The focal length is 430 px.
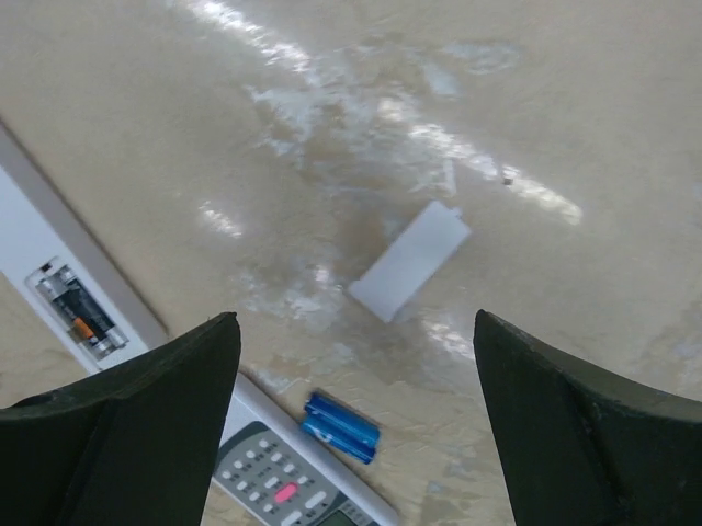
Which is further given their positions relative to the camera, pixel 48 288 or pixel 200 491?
pixel 48 288

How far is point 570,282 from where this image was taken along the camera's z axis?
0.686 feet

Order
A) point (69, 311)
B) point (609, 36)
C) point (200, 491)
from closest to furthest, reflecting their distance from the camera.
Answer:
point (200, 491) → point (609, 36) → point (69, 311)

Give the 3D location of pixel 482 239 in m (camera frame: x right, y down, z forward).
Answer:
(0.058, -0.014, 0.205)

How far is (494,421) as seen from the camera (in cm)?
12.8

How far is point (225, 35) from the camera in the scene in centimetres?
18.6

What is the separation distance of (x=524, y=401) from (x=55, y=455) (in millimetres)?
93

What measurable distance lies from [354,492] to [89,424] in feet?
0.63

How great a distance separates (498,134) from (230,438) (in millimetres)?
197

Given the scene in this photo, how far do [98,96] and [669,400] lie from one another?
0.768ft

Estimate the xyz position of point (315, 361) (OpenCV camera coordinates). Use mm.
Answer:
(-23, 48, 225)

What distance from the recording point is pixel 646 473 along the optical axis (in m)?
0.06

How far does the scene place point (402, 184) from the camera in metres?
0.20

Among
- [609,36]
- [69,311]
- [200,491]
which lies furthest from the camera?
[69,311]

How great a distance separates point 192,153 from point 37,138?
0.07 m

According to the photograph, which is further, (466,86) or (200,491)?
(466,86)

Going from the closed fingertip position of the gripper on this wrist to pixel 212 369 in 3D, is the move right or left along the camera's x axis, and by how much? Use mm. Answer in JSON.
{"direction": "left", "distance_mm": 40}

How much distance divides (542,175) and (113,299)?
8.14 inches

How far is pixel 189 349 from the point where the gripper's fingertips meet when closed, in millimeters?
59

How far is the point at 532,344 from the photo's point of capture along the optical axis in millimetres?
110

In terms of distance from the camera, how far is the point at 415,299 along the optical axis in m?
0.21

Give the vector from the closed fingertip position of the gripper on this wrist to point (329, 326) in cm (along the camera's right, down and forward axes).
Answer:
(-1.4, 1.1, 7.0)

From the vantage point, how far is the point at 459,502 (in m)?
0.25

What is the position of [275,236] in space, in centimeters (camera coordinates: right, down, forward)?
(-4.0, -1.6, 20.9)

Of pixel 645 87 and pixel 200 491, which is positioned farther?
pixel 645 87

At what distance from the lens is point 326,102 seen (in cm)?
19.1

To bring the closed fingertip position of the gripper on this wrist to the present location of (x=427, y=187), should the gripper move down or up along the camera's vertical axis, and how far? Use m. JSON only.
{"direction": "up", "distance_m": 0.056}
